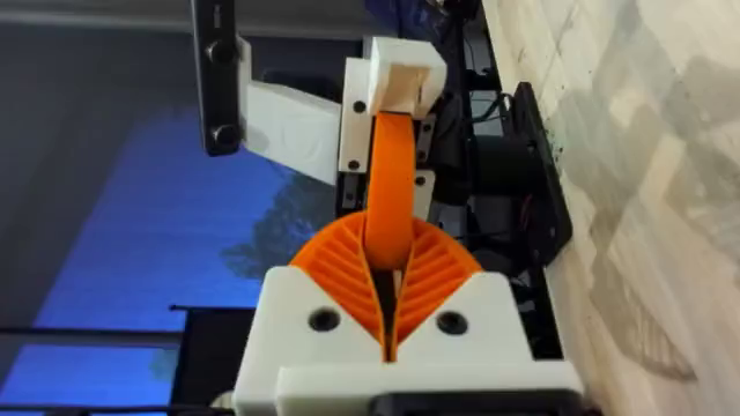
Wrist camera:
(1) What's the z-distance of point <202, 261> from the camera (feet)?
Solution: Somewhere near 8.1 feet.
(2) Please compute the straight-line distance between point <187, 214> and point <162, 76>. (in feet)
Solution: Estimated: 3.3 feet.
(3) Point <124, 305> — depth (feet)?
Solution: It's roughly 7.8 feet from the lens.
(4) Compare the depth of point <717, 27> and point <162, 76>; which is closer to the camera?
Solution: Point <717, 27> is the nearer one.
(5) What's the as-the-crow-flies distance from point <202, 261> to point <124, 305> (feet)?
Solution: Best guess: 1.6 feet.
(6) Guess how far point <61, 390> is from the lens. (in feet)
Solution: The camera is 7.4 feet from point <61, 390>.
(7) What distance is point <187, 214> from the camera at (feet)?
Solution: The camera is 8.3 feet from point <187, 214>.
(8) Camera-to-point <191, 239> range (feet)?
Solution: Its depth is about 8.2 feet.
